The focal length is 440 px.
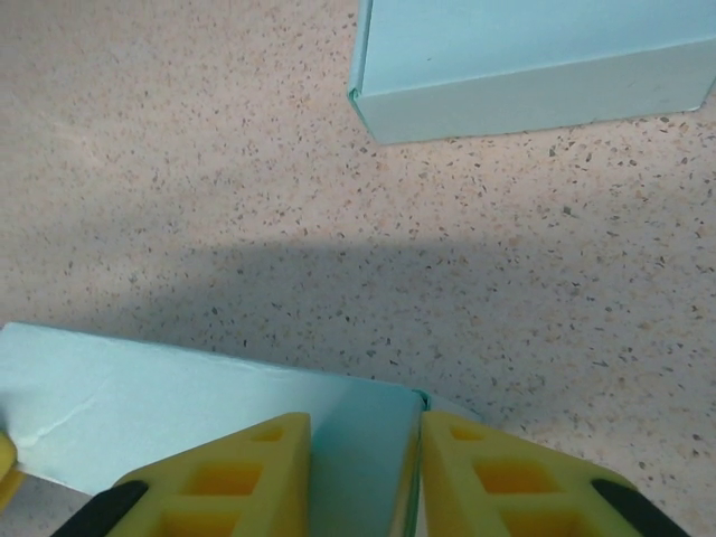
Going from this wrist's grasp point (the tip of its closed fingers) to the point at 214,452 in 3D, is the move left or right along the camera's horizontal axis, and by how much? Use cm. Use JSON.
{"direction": "left", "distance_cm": 2.6}

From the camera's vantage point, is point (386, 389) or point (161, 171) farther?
point (161, 171)

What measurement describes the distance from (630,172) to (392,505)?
0.593ft

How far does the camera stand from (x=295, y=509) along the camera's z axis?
0.243 feet

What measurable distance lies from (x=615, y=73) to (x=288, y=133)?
176mm

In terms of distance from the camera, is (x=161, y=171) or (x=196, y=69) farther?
(x=196, y=69)

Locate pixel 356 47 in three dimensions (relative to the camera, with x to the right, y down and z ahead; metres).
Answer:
(-0.002, -0.112, 0.216)

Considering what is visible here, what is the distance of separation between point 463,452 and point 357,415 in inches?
1.14

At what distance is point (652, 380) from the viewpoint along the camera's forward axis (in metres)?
0.165

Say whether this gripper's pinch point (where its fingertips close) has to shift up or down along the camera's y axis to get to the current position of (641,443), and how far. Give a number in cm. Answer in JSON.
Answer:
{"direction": "down", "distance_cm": 2.9}

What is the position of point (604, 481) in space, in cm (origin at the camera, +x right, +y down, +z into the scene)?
(3.5, 3.0, 6.2)

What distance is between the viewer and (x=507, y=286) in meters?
0.196

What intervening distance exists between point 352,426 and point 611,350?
12.9cm

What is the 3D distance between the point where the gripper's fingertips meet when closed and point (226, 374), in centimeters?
4.1

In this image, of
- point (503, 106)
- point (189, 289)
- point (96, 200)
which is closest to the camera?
point (503, 106)

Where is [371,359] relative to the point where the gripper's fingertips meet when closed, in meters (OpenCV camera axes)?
(0.004, 0.006, 0.114)

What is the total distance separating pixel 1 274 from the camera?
0.330 meters

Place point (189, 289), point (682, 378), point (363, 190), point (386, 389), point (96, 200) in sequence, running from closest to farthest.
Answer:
point (386, 389), point (682, 378), point (363, 190), point (189, 289), point (96, 200)

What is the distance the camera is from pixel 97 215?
1.022ft

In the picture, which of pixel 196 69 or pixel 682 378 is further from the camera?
pixel 196 69

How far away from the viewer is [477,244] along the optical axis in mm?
207

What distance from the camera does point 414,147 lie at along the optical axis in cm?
23.5

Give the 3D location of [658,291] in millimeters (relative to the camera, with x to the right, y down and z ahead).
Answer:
(120, 7, 174)

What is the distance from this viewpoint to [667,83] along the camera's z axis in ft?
0.581

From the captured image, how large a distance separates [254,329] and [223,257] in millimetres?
51

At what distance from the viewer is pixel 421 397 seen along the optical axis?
0.094 m

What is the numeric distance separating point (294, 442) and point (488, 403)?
128 mm
